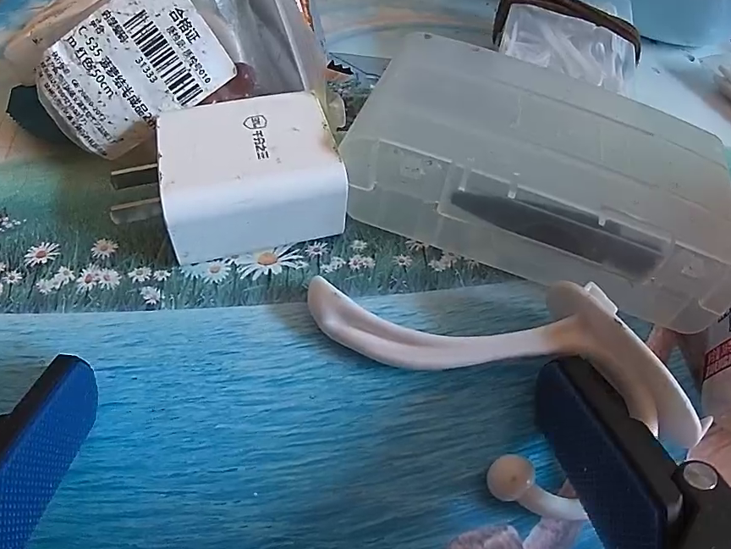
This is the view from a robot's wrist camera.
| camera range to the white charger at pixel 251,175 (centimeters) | 12.0 |
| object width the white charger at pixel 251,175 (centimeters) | 4.3 |
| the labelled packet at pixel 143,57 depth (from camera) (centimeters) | 13.3 |
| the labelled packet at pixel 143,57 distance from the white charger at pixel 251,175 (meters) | 0.049 |
